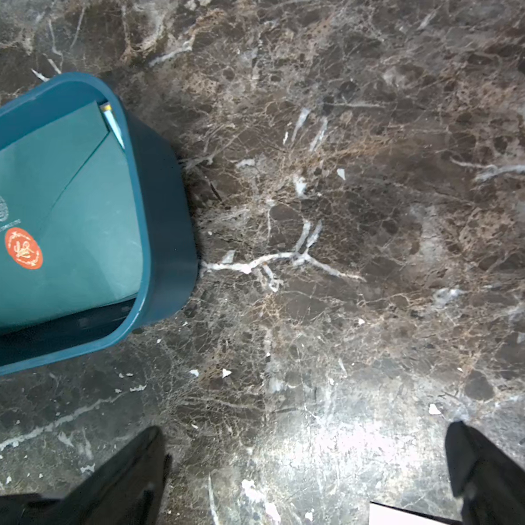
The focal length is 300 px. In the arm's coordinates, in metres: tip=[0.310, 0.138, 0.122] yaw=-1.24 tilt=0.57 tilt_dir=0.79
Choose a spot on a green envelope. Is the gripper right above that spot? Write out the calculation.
Green envelope: at (46, 197)
Where the gripper would land: (352, 355)
Offset right in the image ≈ -0.194 m
Offset up in the image ≈ 0.097 m
Image right, in the arm's axes = (cos(yaw), sin(yaw)) = (cos(-1.24), sin(-1.24)) = (0.325, -0.946)
Image up, in the arm's axes = (-sin(yaw), cos(yaw)) = (0.946, 0.325)
Move = offset right × image right + offset up × image up = -0.194 × (0.325, -0.946) + 0.097 × (0.946, 0.325) = (0.029, 0.215) m
Goal = tip + move = (0.310, 0.138) + (0.029, 0.215) = (0.339, 0.353) m
Distance to move = √(0.029² + 0.215²) = 0.217 m
Lined up (within 0.02 m)? 0.217 ≥ 0.02, so no
